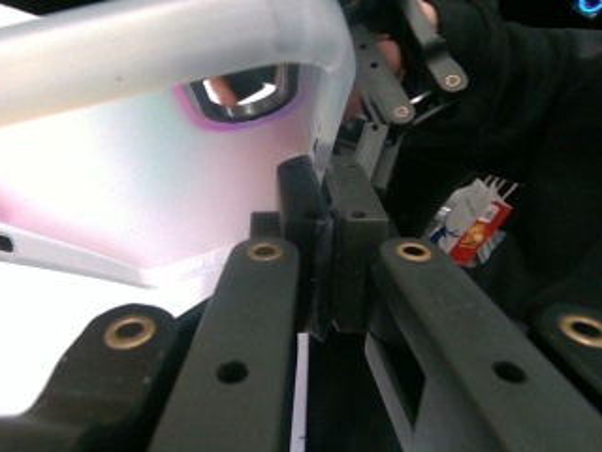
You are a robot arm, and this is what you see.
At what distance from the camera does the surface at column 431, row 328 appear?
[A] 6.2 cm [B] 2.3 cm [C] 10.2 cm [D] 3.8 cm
A

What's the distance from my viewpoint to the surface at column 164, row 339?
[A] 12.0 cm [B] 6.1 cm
B

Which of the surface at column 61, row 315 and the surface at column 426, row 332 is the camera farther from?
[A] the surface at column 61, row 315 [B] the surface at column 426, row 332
A

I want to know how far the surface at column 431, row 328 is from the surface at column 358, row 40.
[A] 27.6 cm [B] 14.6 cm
B

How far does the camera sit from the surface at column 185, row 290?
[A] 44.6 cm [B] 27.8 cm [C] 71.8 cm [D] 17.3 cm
B

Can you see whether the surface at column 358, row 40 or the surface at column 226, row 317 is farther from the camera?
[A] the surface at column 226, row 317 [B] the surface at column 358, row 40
B

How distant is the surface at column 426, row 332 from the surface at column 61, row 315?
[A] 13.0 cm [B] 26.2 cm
B

